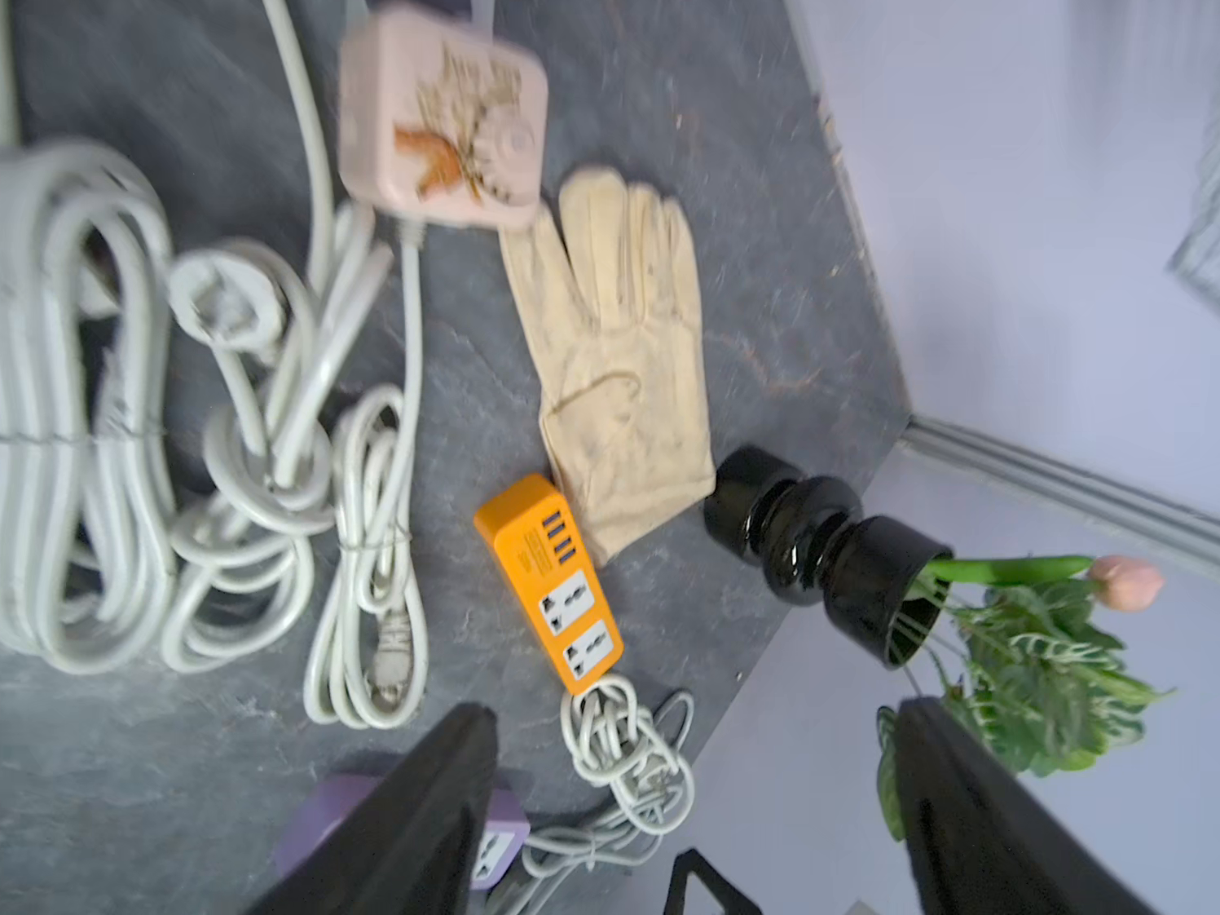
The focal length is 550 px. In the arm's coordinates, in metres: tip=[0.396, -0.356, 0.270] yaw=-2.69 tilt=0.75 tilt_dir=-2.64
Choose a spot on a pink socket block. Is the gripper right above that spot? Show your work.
Pink socket block: at (443, 109)
Where the gripper would land: (323, 360)
Error right in the image ≈ 0.040 m
Error up in the image ≈ 0.096 m
Image right, in the arm's axes = (cos(yaw), sin(yaw)) = (cos(-2.69), sin(-2.69)) = (-0.900, -0.436)
Image up, in the arm's axes = (-sin(yaw), cos(yaw)) = (0.436, -0.900)
Move = error right × image right + error up × image up = 0.040 × (-0.900, -0.436) + 0.096 × (0.436, -0.900) = (0.006, -0.104) m
New position = tip + move = (0.396, -0.356) + (0.006, -0.104) = (0.402, -0.460) m
Distance to move = √(0.006² + (-0.104)²) = 0.104 m
Lined up (within 0.02 m)? 0.104 ≥ 0.02, so no
